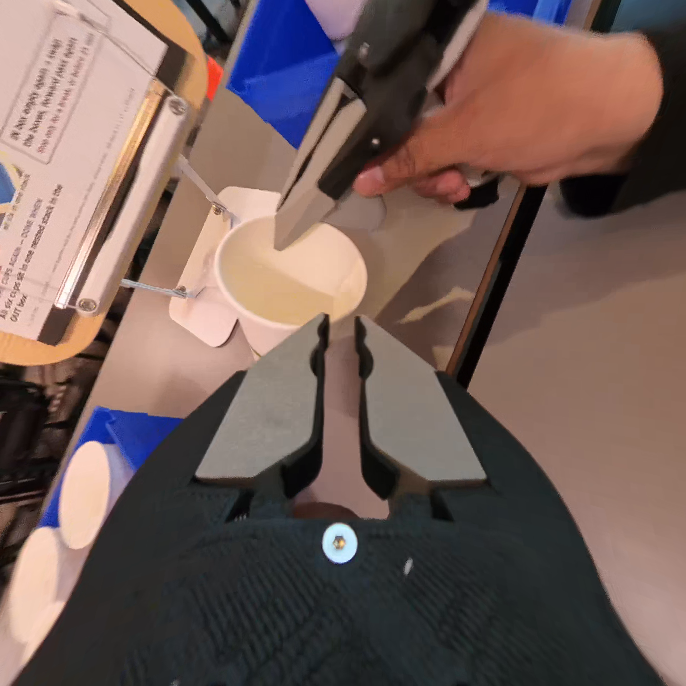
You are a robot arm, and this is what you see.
<question>What's the range from the camera to the point at (356, 480), in mm?</question>
<answer>259 mm</answer>
<question>Report the depth value at the point at (15, 62). Report lengths in mm.</question>
<answer>209 mm</answer>
<question>The instruction board at (73, 148) is how far from the point at (168, 426), in mm?</question>
<answer>282 mm</answer>
<question>Which lies at a shorter distance from the camera: the point at (444, 108) or the instruction board at (73, 148)?</question>
<answer>The point at (444, 108)</answer>
<question>I want to know how far the point at (168, 426) is from the camera. Report lengths in mm.</question>
<answer>345 mm</answer>
<question>Find the distance between the point at (148, 32) and the camera. Report lengths in mm.</question>
<answer>239 mm</answer>
<question>how far between the point at (524, 85) and the point at (356, 480)
Report lengths in mm.</question>
<answer>280 mm</answer>
